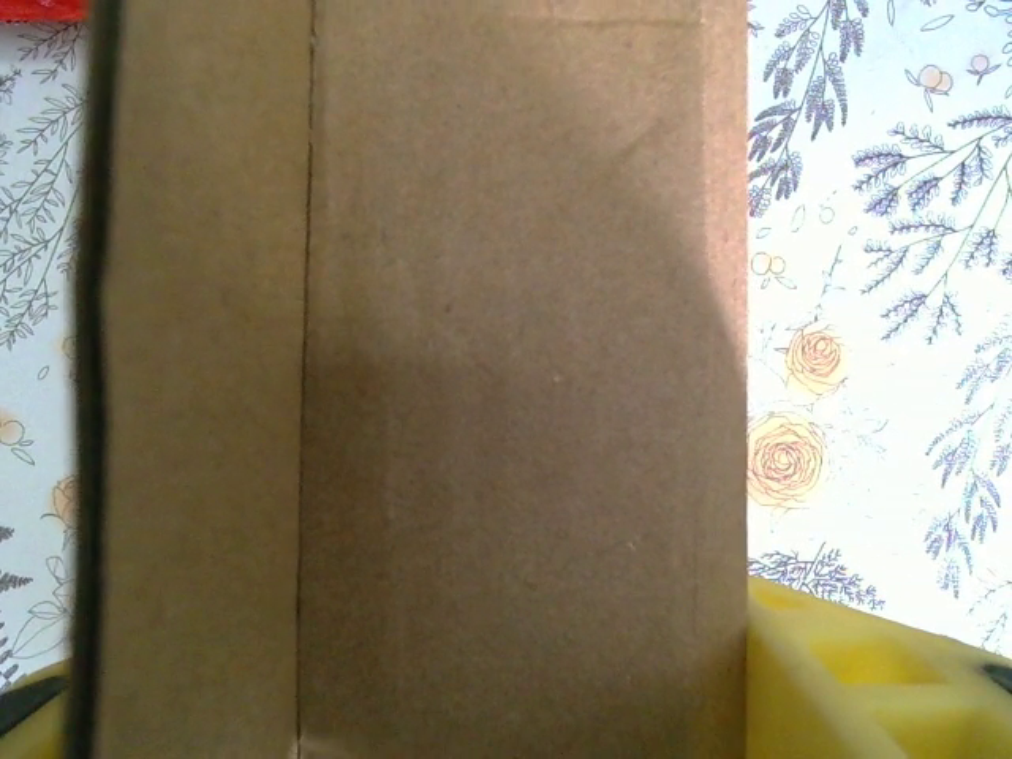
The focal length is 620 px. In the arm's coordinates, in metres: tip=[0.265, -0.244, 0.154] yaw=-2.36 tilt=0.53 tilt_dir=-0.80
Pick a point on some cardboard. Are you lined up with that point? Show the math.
Cardboard: pixel (451, 536)
Going straight down, the gripper lands at: (523, 605)
Offset right in the picture ≈ -0.007 m
Offset up in the picture ≈ 0.016 m
Picture right, in the arm's axes = (cos(yaw), sin(yaw)) = (cos(-2.36), sin(-2.36)) = (-0.710, -0.704)
Picture up, in the arm's axes = (-sin(yaw), cos(yaw)) = (0.704, -0.710)
Move = offset right × picture right + offset up × picture up = -0.007 × (-0.710, -0.704) + 0.016 × (0.704, -0.710) = (0.016, -0.006) m
New position = tip + move = (0.265, -0.244) + (0.016, -0.006) = (0.281, -0.250) m
Distance to move = √(0.016² + (-0.006)²) = 0.017 m
Lined up (within 0.02 m)? 0.017 < 0.02, so yes
